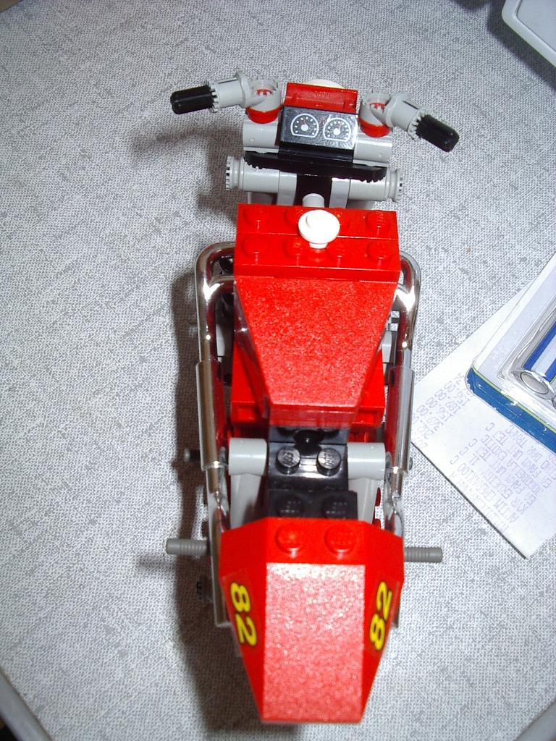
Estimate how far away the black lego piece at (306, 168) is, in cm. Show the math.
Edge pixels: (244, 159), (385, 174)
Actual size ≈ 3.2 cm
Size in pixels = √((385 − 244)² + (174 − 159)²) = 142 px
Focal length ≈ 810 px
Depth = focal length × actual size ÷ size in pixels = 810 × 3.2 ÷ 142 = 18.3 cm
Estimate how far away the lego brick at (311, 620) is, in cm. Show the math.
Edge pixels: (311, 518), (311, 723)
Actual size ≈ 3.5 cm
Size in pixels = 723 − 518 = 205 px
Depth = focal length × actual size ÷ size in pixels = 810 × 3.5 ÷ 205 = 13.8 cm
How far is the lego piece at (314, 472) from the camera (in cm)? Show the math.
Edge pixels: (261, 494), (356, 494)
Actual size ≈ 1.8 cm
Size in pixels = 356 − 261 = 95 px
Depth = focal length × actual size ÷ size in pixels = 810 × 1.8 ÷ 95 = 15.3 cm
